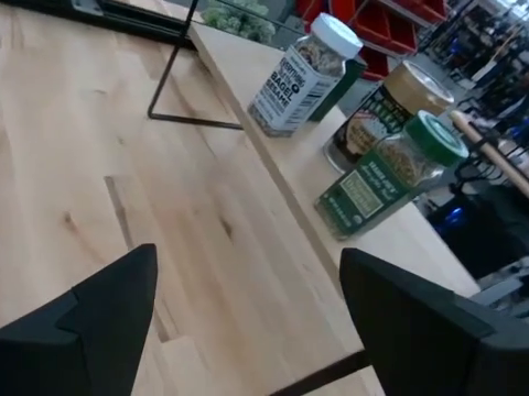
So is the lid near (334, 33) left of the fingers, or right of them? Reply in plain English.
Answer:
To grasp the lid near (334, 33), the jaws have to slide right.
What is the distance that the fingertips are from the green-lidded jar near (398, 169)? Roughly is fine. Reply in plain English.
Answer:
The Euclidean distance from the gripper fingertips to the green-lidded jar near (398, 169) is 19 cm.
How far must you still advance to be level with the lid near (334, 33)? Roughly is fine. Reply in plain English.
Answer:
Along the tool axis, the lid near (334, 33) sits beyond the tool tip by 22 cm.
